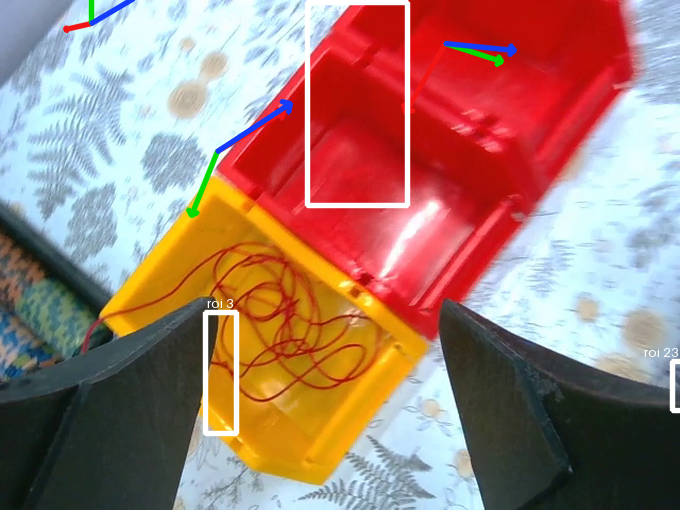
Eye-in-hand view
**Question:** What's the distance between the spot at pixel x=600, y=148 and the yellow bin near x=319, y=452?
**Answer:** Going straight from the spot at pixel x=600, y=148 to the yellow bin near x=319, y=452 covers 30.2 cm.

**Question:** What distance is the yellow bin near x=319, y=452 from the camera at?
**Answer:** The yellow bin near x=319, y=452 lies at roughly 26.6 cm from the camera.

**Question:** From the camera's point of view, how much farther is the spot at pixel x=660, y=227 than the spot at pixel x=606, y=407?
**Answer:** The spot at pixel x=660, y=227 is more remote from the camera than the spot at pixel x=606, y=407 by 23.7 cm.

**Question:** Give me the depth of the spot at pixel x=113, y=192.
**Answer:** The depth of the spot at pixel x=113, y=192 is 37.3 cm.

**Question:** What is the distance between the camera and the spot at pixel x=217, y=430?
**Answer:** From where the picture was taken, the spot at pixel x=217, y=430 is about 24.3 cm away.

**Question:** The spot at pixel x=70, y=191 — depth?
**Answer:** From the lens, the spot at pixel x=70, y=191 is about 38.0 cm away.

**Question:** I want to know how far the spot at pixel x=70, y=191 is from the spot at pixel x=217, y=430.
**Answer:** The 3D distance between the spot at pixel x=70, y=191 and the spot at pixel x=217, y=430 comes to 27.4 cm.

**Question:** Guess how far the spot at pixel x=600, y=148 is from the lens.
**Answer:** Seen from the camera, the spot at pixel x=600, y=148 lies at a depth of 31.4 cm.

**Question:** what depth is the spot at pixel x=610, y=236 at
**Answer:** The spot at pixel x=610, y=236 sits 30.2 cm from the camera.

